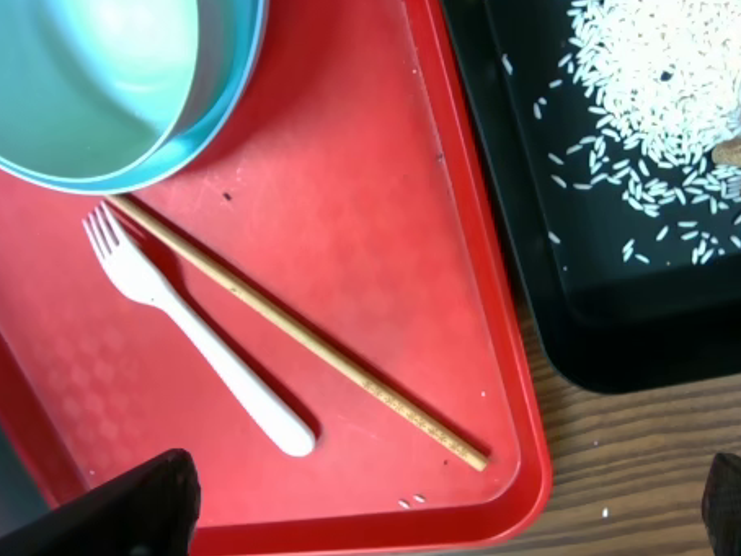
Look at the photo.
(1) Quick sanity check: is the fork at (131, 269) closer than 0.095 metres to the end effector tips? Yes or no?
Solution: no
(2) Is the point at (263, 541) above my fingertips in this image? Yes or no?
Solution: no
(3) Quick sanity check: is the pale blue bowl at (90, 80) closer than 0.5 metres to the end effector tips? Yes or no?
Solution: yes
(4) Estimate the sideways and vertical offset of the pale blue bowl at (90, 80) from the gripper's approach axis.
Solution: left 0.154 metres and up 0.057 metres
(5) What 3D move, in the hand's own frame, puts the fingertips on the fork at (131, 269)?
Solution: left 0.151 metres, down 0.026 metres and forward 0.155 metres
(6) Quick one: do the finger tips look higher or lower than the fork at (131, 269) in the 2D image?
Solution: lower
